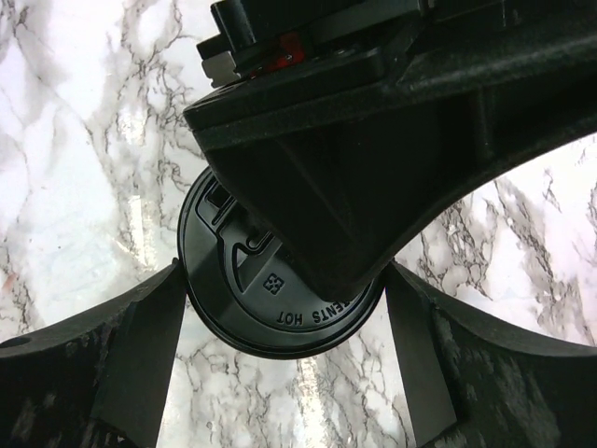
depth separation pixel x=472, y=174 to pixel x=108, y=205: 17.8 centimetres
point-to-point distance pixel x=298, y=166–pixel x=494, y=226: 23.8 centimetres
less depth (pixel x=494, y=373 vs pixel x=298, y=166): Pixel x=494, y=373
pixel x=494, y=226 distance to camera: 27.5 centimetres
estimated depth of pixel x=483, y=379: 6.9 centimetres
